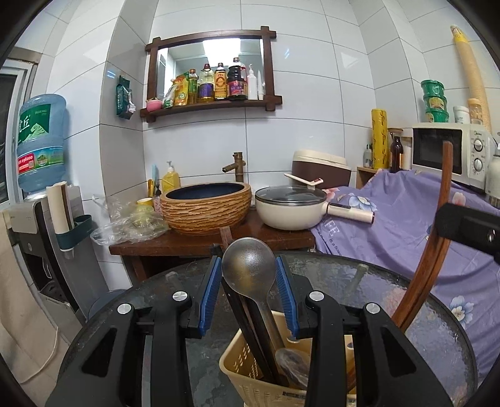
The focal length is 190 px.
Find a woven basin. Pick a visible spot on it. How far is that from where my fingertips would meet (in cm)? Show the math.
Where the fingertips would meet: at (249, 260), depth ≈ 13.1 cm
Woven basin: at (200, 208), depth ≈ 62.3 cm
Ahead = object depth − fingertip depth = 62.3 − 13.1 = 49.2 cm
Right of the fingertips ≈ -16.3 cm
Down from the fingertips ≈ -4.2 cm
Distance = √(ahead² + right² + down²) = √(49.2² + (-16.3)² + (-4.2)²) = 52.0 cm
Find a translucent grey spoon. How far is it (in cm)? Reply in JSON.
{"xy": [249, 262], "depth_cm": 12.3}
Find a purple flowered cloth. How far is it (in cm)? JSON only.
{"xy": [403, 199], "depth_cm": 64.1}
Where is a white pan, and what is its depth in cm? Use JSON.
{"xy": [285, 207], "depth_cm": 63.1}
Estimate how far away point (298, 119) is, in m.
0.968
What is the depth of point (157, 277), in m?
0.452
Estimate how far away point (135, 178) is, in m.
0.866
